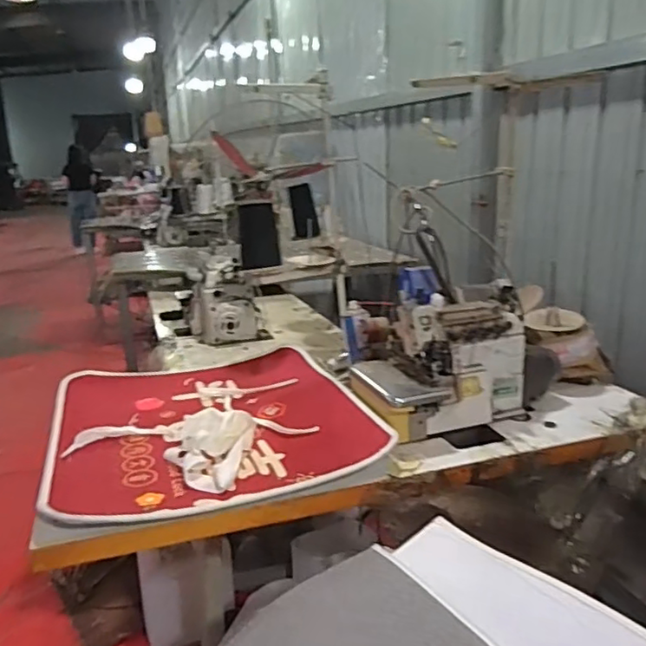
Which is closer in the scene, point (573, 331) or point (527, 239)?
point (573, 331)

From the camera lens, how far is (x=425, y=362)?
3.666 feet

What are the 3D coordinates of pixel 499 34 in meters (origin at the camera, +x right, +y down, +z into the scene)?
(0.514, -0.846, 1.770)

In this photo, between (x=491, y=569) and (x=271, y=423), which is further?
(x=271, y=423)

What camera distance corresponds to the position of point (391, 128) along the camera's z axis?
101.69 inches

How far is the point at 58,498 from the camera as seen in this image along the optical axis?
87.4 cm

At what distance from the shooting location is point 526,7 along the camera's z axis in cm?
166.7

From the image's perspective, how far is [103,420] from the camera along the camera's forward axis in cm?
116.4

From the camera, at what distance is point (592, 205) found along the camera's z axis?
5.064 feet

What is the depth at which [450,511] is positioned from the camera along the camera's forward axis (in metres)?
1.09

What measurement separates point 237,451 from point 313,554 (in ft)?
2.59

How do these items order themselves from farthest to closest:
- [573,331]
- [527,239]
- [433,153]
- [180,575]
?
1. [433,153]
2. [527,239]
3. [180,575]
4. [573,331]

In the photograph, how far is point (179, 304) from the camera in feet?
6.40

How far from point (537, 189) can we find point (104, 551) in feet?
4.82

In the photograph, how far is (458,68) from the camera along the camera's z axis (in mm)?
2017

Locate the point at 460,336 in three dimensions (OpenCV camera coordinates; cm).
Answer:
(25.5, 2.5, 111.5)

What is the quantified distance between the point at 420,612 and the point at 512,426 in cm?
59.2

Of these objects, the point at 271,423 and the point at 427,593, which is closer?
the point at 427,593

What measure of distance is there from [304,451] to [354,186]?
0.92m

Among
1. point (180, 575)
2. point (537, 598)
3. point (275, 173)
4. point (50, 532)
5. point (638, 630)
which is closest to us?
point (638, 630)

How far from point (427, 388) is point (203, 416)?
16.25 inches

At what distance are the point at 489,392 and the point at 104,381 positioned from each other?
83.8 centimetres

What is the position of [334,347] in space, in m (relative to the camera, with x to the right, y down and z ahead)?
(0.029, 0.067, 1.627)
